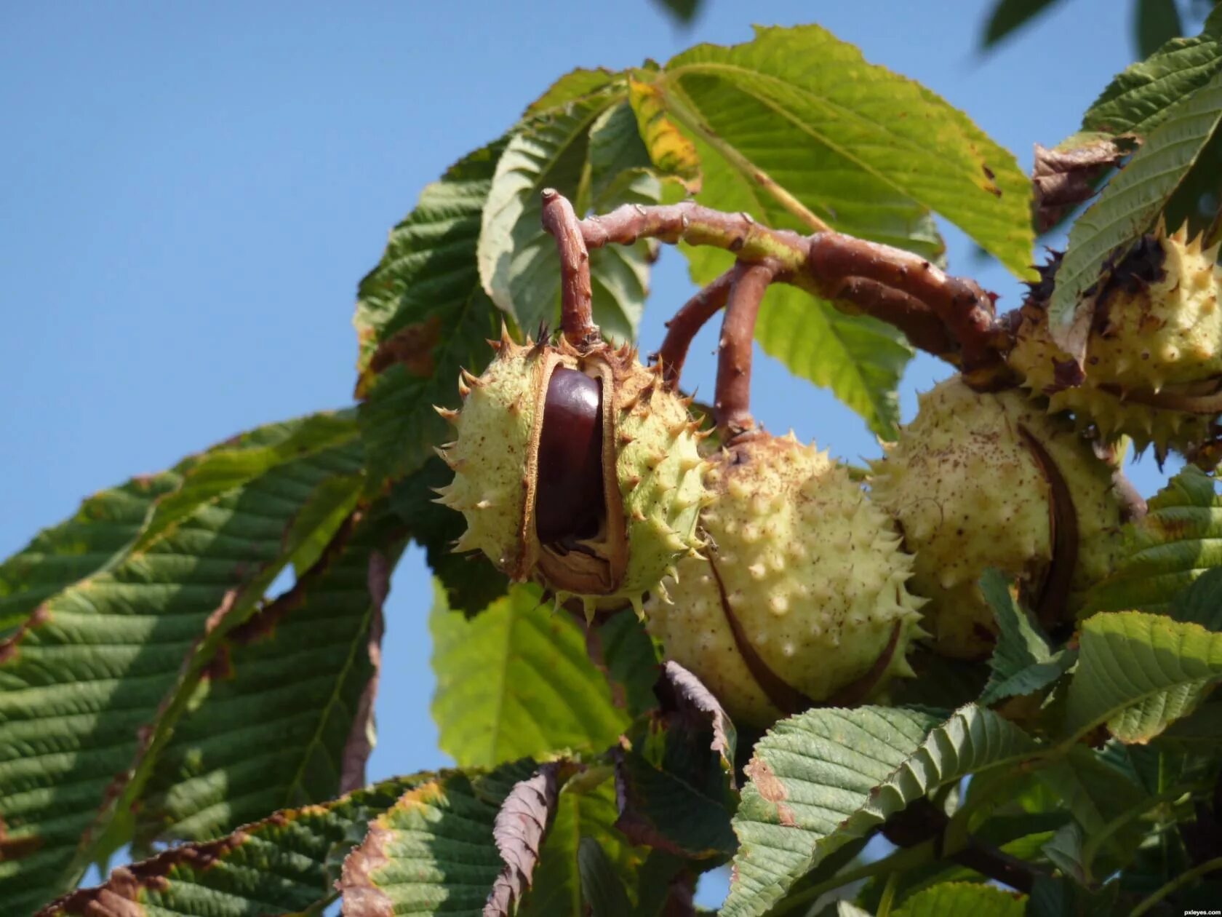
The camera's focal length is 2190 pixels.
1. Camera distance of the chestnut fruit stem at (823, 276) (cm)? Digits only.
45.8
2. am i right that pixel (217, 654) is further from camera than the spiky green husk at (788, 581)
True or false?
True
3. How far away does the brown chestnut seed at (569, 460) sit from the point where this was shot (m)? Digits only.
0.392
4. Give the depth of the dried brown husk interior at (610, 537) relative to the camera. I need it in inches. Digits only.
15.4
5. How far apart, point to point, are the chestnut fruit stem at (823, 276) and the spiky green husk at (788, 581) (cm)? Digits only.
7.2
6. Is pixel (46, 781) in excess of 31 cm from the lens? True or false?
True
